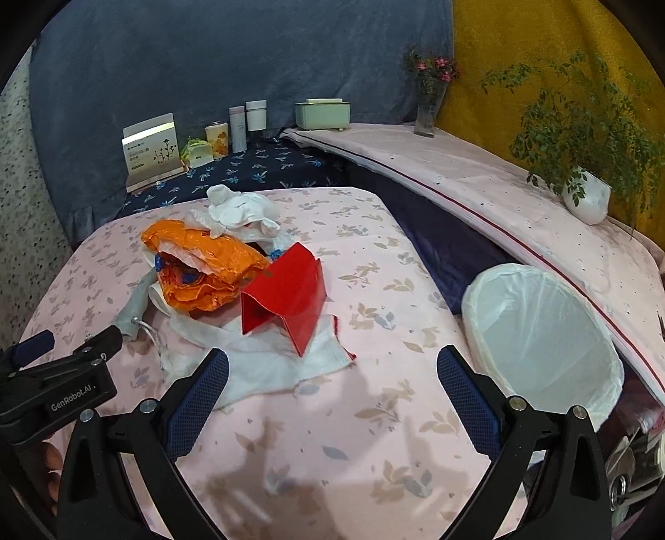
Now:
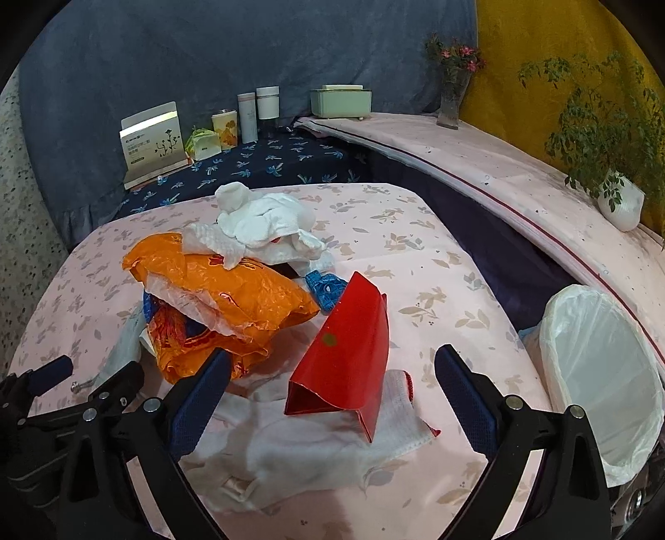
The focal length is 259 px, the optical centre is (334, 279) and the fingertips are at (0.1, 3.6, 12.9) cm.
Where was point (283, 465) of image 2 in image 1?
[239, 371]
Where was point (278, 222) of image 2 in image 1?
[249, 212]
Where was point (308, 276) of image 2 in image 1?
[272, 253]
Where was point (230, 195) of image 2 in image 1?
[216, 193]
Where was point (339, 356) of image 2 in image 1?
[275, 284]
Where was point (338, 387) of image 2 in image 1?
[272, 300]
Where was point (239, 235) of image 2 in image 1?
[222, 220]
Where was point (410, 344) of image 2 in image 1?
[343, 299]
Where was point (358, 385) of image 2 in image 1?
[284, 303]
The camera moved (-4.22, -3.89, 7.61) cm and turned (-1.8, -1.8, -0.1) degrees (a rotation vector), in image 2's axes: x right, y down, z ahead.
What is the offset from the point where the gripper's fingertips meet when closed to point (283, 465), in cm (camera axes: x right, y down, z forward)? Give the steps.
In image 1: (239, 371)
Lens distortion: too large to triangulate
Estimated depth ≈ 12.0 cm
Right of the camera ≈ -3.0 cm
Down from the camera ≈ 10.8 cm
Offset = (right, down, depth) - fingertips = (-3.0, 10.8, 12.0) - (0.1, 3.6, 12.9) = (-3.1, 7.2, -0.9) cm
If I closed now, would that point be between the fingertips? no
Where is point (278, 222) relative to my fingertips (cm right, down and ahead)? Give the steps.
In image 1: (249, 212)
Lens distortion: too large to triangulate
Estimated depth ≈ 19.1 cm
Right of the camera ≈ -4.3 cm
Down from the camera ≈ -4.4 cm
Offset = (right, down, depth) - fingertips = (-4.3, -4.4, 19.1) - (0.1, 3.6, 12.9) = (-4.4, -8.0, 6.2) cm
If I closed now, would that point be between the fingertips? no
